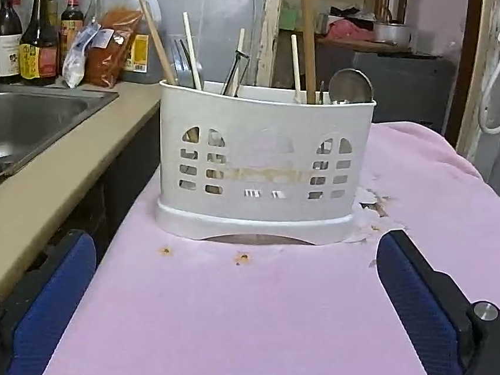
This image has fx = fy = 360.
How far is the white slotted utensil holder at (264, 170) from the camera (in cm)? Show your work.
True size ≈ 17.3 cm
Opposite edges: (160, 152), (363, 159)
Size in pixels = √((363 - 160)² + (159 - 152)²) = 203 px
Depth = focal length × true size / size in pixels = 360 × 17.3 / 203 = 30.7 cm
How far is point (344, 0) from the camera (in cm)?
209.5
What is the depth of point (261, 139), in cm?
27.5
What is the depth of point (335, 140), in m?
0.28
